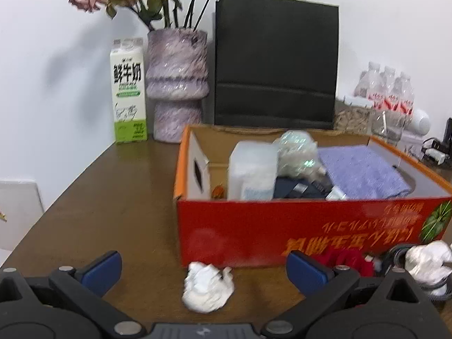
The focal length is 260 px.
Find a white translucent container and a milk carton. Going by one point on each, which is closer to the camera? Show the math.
White translucent container: pixel (253, 161), depth ≈ 23.1 cm
Milk carton: pixel (126, 54), depth ≈ 47.2 cm
Comparison: 23.1 < 47.2
Closer to the camera: white translucent container
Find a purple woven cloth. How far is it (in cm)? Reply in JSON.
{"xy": [357, 170], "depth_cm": 28.5}
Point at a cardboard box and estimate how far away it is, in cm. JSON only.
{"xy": [220, 232], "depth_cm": 19.5}
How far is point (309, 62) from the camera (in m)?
0.453
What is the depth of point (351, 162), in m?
0.300
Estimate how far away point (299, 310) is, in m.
0.068
